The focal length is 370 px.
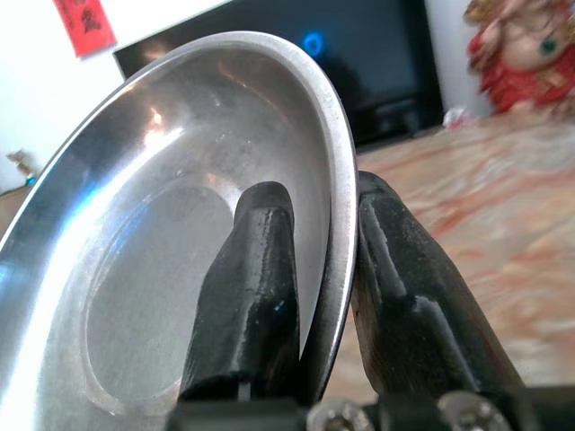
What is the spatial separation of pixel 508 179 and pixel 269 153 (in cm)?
49.3

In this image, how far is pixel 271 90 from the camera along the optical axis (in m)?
0.130

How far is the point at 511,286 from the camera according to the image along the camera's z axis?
0.315 metres

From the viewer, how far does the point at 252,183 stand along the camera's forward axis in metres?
0.143

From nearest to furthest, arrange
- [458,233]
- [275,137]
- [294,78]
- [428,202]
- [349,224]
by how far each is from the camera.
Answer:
1. [349,224]
2. [294,78]
3. [275,137]
4. [458,233]
5. [428,202]

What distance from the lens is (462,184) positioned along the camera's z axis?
550 mm

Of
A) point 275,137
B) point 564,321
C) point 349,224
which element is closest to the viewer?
point 349,224

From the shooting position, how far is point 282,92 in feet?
0.410

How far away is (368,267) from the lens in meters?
0.066

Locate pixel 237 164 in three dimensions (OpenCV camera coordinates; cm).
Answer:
(-2.0, -2.0, 15.1)

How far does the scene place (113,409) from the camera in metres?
0.134

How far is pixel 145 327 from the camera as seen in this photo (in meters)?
0.144

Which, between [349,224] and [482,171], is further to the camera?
[482,171]

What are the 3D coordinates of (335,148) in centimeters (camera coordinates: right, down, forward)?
(1.1, -1.4, 8.2)

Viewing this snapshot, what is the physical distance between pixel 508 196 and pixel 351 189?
480 mm

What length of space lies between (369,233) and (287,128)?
0.071 meters

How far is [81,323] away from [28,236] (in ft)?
0.188

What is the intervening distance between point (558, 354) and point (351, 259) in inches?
10.12

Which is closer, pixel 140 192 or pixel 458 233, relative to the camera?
pixel 140 192

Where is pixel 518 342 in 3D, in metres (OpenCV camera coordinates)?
(0.167, 0.094, 0.260)

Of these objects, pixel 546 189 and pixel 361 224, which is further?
pixel 546 189

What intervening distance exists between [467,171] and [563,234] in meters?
0.254

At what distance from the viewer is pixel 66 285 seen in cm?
18.6
